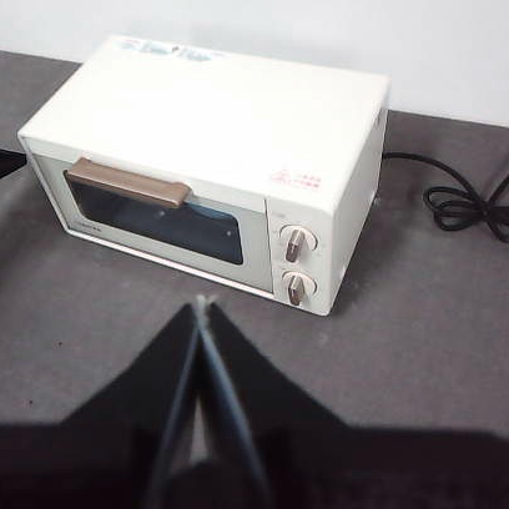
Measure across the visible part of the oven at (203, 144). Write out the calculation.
Physical span: about 27.0 cm
Opposite edges: (165, 265), (232, 53)
Span in pixels = sqrt((232 - 165)^2 + (265 - 53)^2) = 222 px
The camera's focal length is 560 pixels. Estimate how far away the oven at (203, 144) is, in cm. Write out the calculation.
Depth = focal length * physical span / span in pixels = 560 * 27.0 / 222 = 68.1 cm
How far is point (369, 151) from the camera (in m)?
0.600
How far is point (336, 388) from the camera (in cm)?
59.3
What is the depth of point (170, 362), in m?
0.096
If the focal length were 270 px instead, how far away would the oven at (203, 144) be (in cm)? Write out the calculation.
Depth = focal length * physical span / span in pixels = 270 * 27.0 / 222 = 32.8 cm
